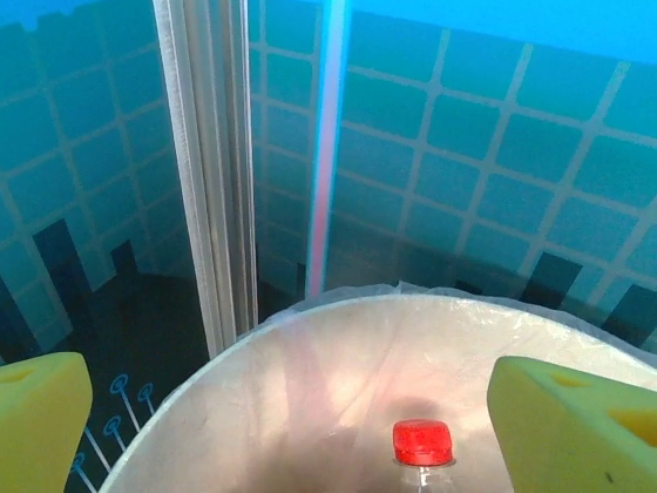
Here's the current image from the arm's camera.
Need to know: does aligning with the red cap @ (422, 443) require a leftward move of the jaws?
no
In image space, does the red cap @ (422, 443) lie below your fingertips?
yes
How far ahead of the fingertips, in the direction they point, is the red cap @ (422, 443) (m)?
0.089 m
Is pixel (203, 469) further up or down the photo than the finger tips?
down
